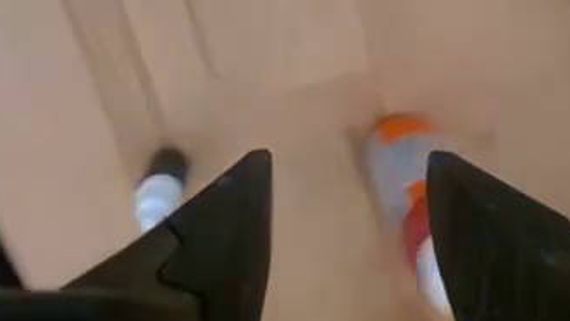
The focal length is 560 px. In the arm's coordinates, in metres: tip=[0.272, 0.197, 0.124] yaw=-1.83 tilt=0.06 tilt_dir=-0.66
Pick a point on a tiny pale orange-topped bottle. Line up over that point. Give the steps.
Tiny pale orange-topped bottle: at (407, 199)
Spot straight below the gripper: (324, 37)
Offset right in the image ≈ 0.029 m
Offset up in the image ≈ -0.049 m
Image right, in the arm's axes = (cos(yaw), sin(yaw)) = (cos(-1.83), sin(-1.83)) = (-0.256, -0.967)
Image up, in the arm's axes = (-sin(yaw), cos(yaw)) = (0.967, -0.256)
Move = offset right · image right + offset up · image up = 0.029 · (-0.256, -0.967) + (-0.049) · (0.967, -0.256) = (-0.055, -0.015) m
New position = tip + move = (0.272, 0.197) + (-0.055, -0.015) = (0.217, 0.182) m
Length of the move = √((-0.055)² + (-0.015)²) = 0.057 m
Lined up before the move (within 0.02 m)? 0.057 ≥ 0.02, so no
